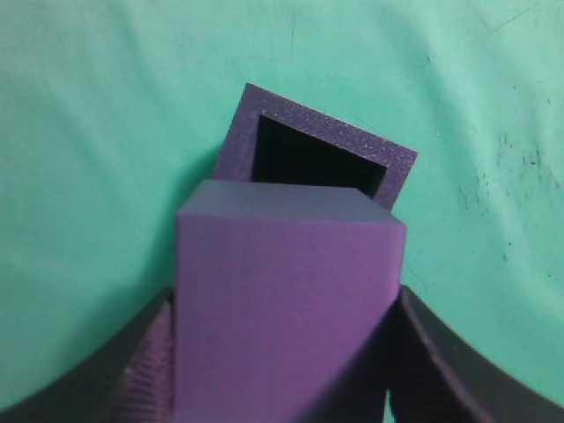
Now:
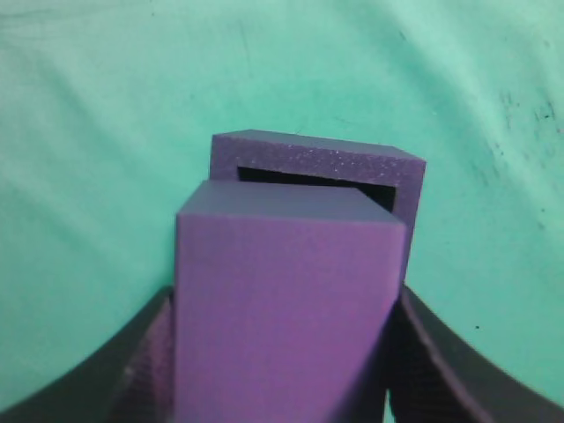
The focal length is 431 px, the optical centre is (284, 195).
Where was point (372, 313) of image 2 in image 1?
moved
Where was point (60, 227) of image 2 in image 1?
[83, 145]
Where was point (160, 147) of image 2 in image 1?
[193, 99]
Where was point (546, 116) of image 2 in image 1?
[533, 163]
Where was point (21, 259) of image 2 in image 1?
[40, 164]
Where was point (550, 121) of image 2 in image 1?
[535, 168]
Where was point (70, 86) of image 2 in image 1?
[131, 25]
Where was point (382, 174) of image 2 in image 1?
[378, 152]
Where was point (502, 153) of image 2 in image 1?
[487, 184]
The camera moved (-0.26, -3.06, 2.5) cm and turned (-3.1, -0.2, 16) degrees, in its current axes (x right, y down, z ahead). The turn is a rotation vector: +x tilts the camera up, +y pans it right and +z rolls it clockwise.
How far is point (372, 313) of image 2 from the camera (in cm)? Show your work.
Match in image 1: it moved, so can't triangulate
Depth ~ 10.9 cm
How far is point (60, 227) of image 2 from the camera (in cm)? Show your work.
Match in image 1: (83, 145)
Lens distortion: small
With the camera's turn undone = (83, 145) rotated by (3.1, 0.2, -16) degrees = (75, 179)
Disparity in y = 179 - 227 = -48 px
Pixels from centre = 179 - 195 = -16 px
Depth = (focal length * move down - pixels from centre * move ahead) / disparity = (431 * (-3.06) - (-16) * 2.5) / (-48) = (-1318.86 - (-40)) / (-48) = -1278.86 / (-48) = 26.6 cm
